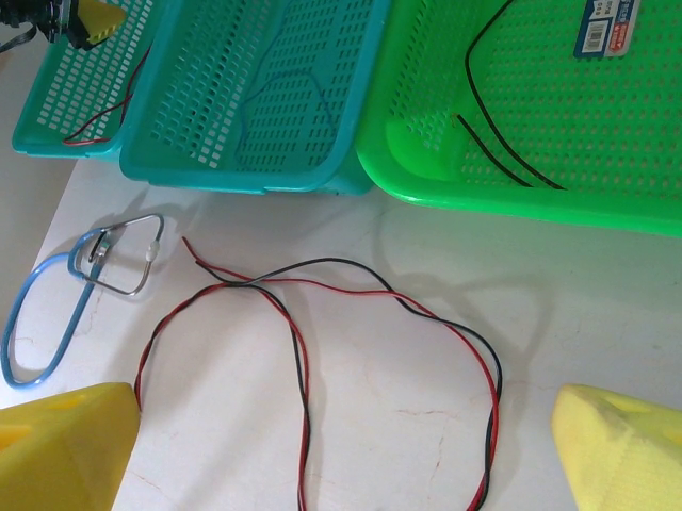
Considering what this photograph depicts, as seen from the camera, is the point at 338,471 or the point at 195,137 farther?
the point at 195,137

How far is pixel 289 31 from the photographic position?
0.486 meters

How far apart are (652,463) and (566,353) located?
22.9 centimetres

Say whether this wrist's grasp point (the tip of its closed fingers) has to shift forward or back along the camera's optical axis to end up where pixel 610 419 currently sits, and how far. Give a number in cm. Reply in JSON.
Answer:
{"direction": "back", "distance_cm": 1.8}

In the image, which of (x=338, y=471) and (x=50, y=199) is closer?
(x=338, y=471)

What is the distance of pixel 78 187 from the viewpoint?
638 millimetres

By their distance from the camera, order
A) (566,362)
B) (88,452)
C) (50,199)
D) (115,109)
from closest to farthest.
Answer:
(88,452) → (566,362) → (115,109) → (50,199)

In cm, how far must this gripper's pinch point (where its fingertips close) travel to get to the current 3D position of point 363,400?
24.8

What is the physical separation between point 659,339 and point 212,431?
1.184 ft

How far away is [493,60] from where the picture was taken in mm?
348

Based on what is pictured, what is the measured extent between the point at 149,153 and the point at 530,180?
0.346 metres

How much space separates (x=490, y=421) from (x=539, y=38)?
29.6 centimetres

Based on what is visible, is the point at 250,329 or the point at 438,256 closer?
the point at 438,256

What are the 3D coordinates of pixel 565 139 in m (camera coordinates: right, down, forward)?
(0.165, -0.084, 0.303)

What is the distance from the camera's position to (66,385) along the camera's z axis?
519mm

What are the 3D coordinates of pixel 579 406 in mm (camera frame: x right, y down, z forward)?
(49, 31, 84)

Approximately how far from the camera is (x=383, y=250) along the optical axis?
0.355 metres

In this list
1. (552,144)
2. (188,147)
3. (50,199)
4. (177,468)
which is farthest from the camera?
(50,199)

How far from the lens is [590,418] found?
8.1 cm

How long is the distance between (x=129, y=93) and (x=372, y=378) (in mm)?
578

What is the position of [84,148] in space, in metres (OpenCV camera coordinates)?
(-0.269, -0.113, 0.439)

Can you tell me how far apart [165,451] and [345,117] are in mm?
364

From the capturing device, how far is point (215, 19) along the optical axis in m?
0.456

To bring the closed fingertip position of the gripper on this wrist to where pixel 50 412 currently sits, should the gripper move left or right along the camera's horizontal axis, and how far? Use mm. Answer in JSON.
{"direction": "left", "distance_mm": 54}

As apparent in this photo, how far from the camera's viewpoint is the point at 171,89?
42.8 cm

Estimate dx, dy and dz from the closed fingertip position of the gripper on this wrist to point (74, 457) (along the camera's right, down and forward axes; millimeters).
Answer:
(-49, 3, -20)

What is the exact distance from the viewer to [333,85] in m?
0.428
